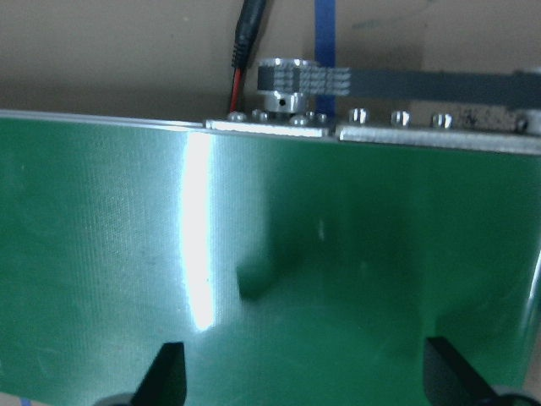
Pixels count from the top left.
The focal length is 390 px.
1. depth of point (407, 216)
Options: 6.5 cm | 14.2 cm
14.2 cm
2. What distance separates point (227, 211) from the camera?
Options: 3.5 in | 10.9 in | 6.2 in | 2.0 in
6.2 in
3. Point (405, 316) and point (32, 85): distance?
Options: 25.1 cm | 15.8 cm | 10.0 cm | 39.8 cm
25.1 cm
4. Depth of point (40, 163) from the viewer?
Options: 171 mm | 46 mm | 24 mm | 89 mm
171 mm
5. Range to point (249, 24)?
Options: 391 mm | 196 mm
196 mm
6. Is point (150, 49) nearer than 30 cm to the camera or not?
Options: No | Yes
Yes
